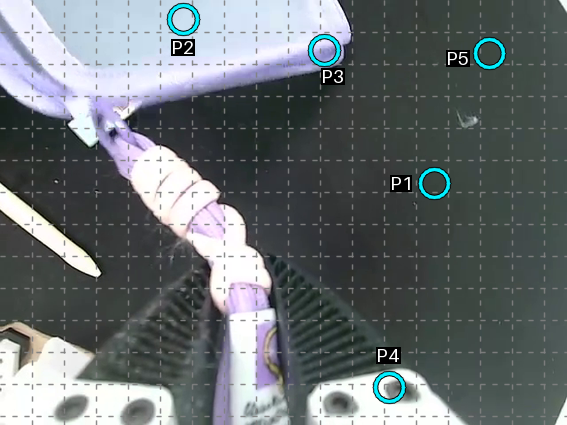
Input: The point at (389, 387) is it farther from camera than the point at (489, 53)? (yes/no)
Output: no
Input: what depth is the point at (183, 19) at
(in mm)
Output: 260mm
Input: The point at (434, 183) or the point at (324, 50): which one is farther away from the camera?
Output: the point at (434, 183)
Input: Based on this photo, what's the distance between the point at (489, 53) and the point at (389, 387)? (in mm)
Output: 371mm
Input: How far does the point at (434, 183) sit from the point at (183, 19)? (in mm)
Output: 235mm
